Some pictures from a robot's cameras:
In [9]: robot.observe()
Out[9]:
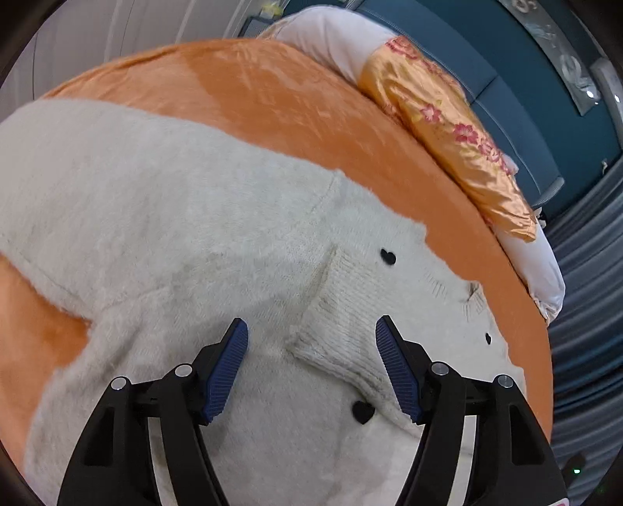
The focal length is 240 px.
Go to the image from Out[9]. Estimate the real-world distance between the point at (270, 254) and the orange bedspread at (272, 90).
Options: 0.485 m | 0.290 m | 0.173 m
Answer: 0.290 m
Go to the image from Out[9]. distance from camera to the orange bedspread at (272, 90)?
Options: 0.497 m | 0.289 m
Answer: 0.289 m
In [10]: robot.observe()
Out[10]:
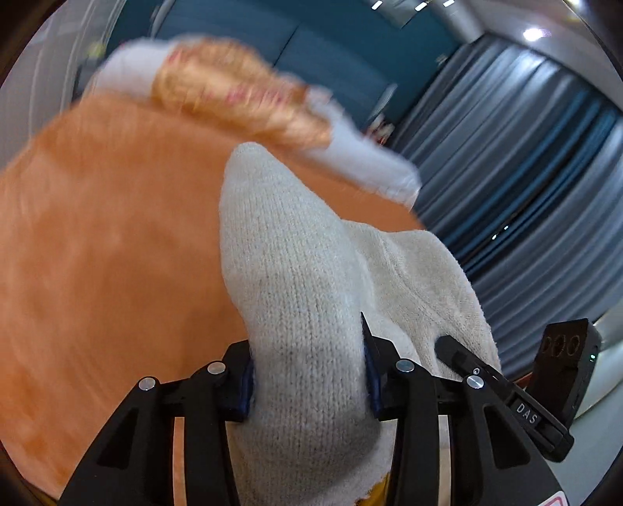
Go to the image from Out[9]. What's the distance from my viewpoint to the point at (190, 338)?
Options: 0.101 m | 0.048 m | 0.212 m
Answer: 0.101 m
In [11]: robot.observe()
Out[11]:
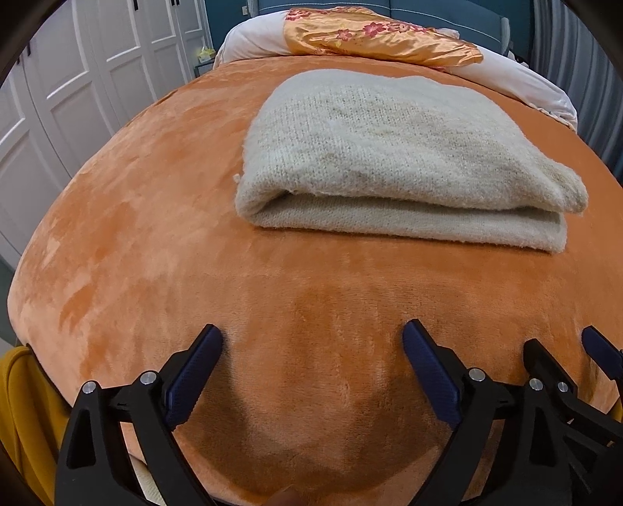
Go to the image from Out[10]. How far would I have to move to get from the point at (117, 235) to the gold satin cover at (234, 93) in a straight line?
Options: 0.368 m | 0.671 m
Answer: 0.671 m
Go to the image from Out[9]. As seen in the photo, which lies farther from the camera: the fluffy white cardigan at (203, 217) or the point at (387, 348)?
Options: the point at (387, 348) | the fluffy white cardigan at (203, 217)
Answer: the fluffy white cardigan at (203, 217)
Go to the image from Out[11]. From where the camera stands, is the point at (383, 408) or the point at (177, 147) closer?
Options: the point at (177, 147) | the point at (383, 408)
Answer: the point at (383, 408)
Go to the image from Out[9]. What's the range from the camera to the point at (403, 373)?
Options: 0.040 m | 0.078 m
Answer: 0.078 m
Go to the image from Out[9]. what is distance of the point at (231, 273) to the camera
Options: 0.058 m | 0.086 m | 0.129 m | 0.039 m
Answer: 0.129 m
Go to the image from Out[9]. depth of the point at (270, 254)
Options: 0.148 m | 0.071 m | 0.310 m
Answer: 0.148 m
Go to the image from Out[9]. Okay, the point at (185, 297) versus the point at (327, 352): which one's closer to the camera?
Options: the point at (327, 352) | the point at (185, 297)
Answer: the point at (185, 297)
